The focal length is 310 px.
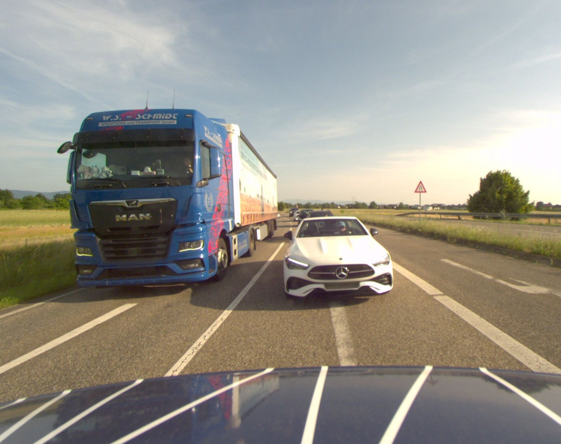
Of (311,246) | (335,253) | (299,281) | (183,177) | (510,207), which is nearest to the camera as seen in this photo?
(299,281)

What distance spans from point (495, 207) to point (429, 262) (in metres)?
27.7

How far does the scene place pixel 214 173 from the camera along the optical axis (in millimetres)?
6230

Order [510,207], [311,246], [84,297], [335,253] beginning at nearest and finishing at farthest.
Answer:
1. [335,253]
2. [311,246]
3. [84,297]
4. [510,207]

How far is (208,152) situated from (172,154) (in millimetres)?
891

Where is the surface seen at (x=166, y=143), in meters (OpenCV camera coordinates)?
(-2.07, -1.46, 6.08)

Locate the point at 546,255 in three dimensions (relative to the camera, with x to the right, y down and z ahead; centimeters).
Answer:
(698, 89, 717)

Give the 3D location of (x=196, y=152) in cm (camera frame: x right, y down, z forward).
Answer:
(-155, -133, 615)

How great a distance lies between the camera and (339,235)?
6.81 m

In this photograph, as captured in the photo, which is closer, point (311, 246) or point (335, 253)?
point (335, 253)

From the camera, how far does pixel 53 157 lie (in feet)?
19.5

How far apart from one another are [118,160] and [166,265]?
3.29m

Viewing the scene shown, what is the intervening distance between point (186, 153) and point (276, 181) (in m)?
15.7

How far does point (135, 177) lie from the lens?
7437mm

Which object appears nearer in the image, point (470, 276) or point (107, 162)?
point (470, 276)

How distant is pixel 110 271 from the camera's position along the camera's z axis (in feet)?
20.0

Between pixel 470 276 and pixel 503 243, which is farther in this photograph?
pixel 503 243

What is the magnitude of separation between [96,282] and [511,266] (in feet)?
30.9

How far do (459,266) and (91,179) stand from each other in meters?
8.57

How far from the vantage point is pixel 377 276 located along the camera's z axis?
4.73 metres

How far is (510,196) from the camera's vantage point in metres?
28.7

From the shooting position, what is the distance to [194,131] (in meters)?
6.19

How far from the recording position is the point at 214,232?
22.1 feet
